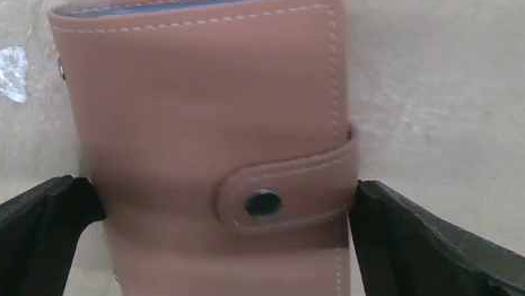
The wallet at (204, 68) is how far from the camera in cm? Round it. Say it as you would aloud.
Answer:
twelve centimetres
